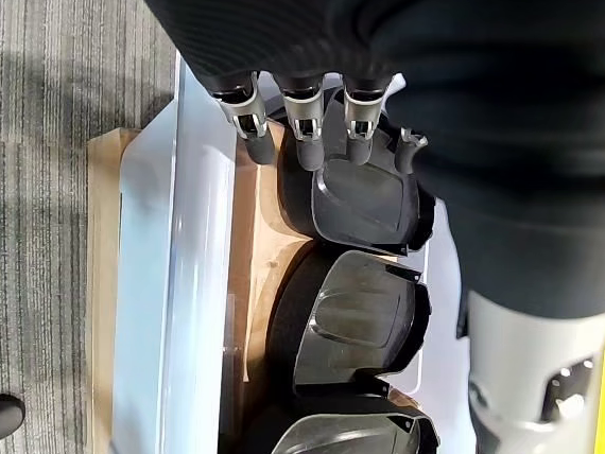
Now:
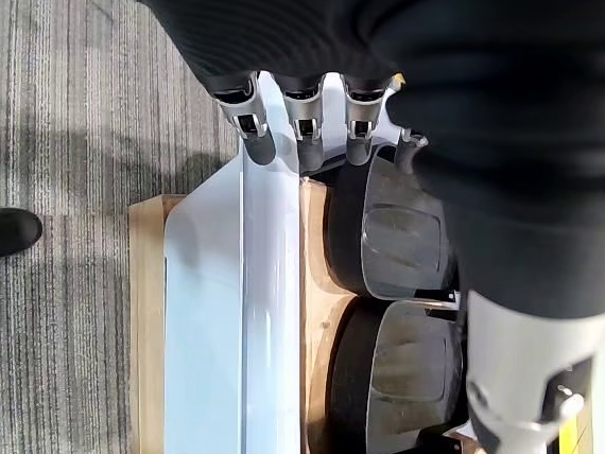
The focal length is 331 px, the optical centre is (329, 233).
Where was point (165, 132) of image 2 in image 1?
[131, 65]
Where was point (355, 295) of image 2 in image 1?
[308, 239]
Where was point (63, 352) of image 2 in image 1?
[14, 284]
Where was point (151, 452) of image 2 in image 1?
[102, 384]
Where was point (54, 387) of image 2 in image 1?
[5, 318]
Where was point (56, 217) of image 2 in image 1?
[9, 145]
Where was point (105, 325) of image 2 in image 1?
[60, 261]
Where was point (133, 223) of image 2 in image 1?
[91, 158]
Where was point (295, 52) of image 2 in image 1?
on the gripper
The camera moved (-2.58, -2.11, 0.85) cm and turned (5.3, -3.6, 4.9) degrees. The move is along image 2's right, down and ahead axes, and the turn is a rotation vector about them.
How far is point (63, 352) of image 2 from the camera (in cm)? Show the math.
In image 1: (14, 284)
Lens distortion: small
Corrected for the turn = (14, 284) rotated by (-5.3, 3.6, -4.9) degrees = (52, 337)
Parallax in y = 337 - 352 = -15 px
Pixels from centre = 337 - 233 = 104 px
Depth = (focal length × move down - pixels from centre × move ahead) / parallax = (331 × (-2.11) - 104 × 0.85) / (-15) = (-698.41 - 88.4) / (-15) = -786.81 / (-15) = 52.5 cm
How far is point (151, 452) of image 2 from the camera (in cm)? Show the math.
In image 1: (102, 384)
Lens distortion: small
Corrected for the turn = (102, 384) rotated by (-5.3, 3.6, -4.9) degrees = (136, 434)
Parallax in y = 434 - 452 = -18 px
Pixels from centre = 434 - 233 = 201 px
Depth = (focal length × move down - pixels from centre × move ahead) / parallax = (331 × (-2.11) - 201 × 0.85) / (-18) = (-698.41 - 170.85) / (-18) = -869.26 / (-18) = 48.3 cm
